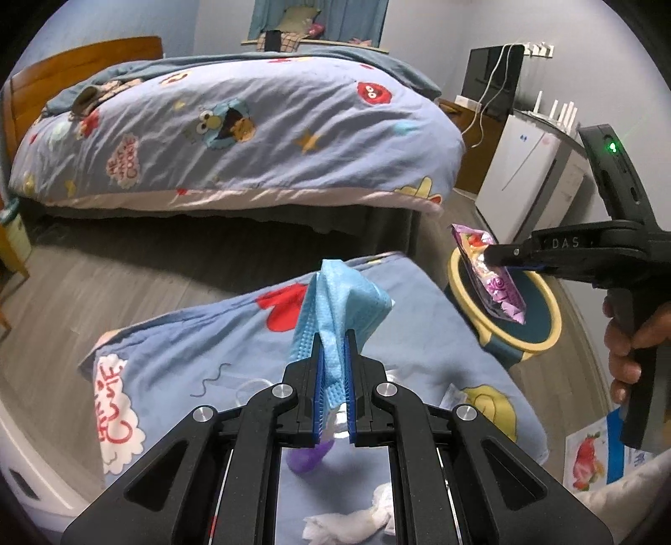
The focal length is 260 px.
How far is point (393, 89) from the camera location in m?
0.443

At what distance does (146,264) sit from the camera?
0.643 m

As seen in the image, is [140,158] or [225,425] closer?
[225,425]

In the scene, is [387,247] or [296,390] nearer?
[296,390]

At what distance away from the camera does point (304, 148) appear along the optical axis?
0.459 meters

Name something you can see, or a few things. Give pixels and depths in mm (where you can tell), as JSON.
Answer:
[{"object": "wrapper", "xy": [495, 277], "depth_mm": 192}, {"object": "light blue face mask", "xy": [340, 302]}, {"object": "cartoon-print bedding", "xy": [189, 336], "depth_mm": 272}]

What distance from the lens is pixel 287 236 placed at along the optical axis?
0.807m

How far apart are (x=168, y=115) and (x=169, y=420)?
63.8 cm

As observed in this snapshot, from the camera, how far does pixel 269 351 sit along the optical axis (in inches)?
11.35

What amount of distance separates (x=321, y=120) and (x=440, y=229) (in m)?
0.737

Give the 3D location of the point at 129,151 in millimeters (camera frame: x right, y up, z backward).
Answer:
(-552, 337, -464)

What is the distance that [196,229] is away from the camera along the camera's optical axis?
0.774 m

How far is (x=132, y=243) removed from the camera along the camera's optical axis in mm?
686

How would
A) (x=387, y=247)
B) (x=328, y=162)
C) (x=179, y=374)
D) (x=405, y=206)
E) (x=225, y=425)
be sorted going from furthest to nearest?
(x=387, y=247) > (x=328, y=162) > (x=405, y=206) > (x=179, y=374) > (x=225, y=425)

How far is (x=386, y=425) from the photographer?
64 millimetres

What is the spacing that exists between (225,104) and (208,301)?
1.569ft

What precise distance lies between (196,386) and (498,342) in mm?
396

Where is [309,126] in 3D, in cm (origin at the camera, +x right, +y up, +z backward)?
(-5.2, 29.5, -44.4)
